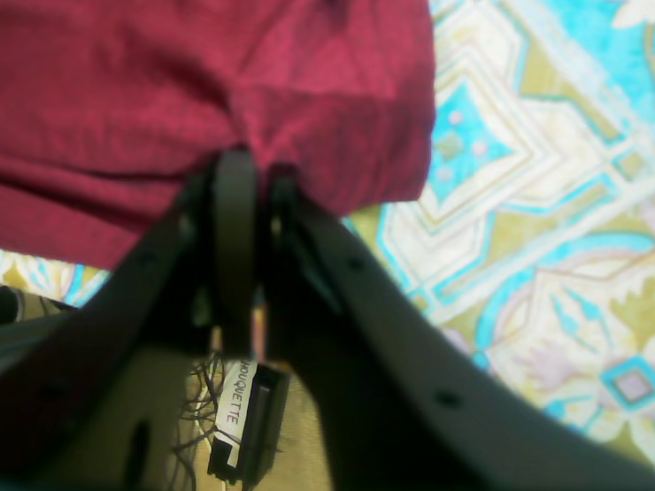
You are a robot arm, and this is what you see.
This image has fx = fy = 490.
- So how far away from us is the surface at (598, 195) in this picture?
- The camera sees the surface at (598, 195) at a depth of 16.5cm.
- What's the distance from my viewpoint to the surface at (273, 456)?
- The image puts the surface at (273, 456) at a depth of 95.4cm.
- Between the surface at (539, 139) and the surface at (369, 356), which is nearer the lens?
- Between the surface at (539, 139) and the surface at (369, 356), the nearer to the camera turns out to be the surface at (369, 356).
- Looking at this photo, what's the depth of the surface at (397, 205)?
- The distance between the camera and the surface at (397, 205) comes out to 17.6cm.
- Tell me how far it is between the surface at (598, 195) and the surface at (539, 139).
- The estimated distance from the surface at (539, 139) to the surface at (598, 195) is 2.4cm.
